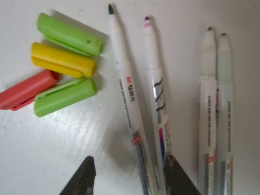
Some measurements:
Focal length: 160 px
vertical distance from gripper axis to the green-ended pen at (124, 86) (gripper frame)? Offset is 3.4 centimetres up.
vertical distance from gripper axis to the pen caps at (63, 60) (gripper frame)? Offset is 5.2 centimetres up.
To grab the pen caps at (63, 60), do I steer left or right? Going by the photo, left.
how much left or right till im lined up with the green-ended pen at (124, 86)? About 0.2 centimetres to the left.
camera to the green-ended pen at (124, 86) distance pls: It's roughly 10.6 centimetres from the lens.
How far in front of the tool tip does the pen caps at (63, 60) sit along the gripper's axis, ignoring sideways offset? About 3.0 centimetres along the axis.
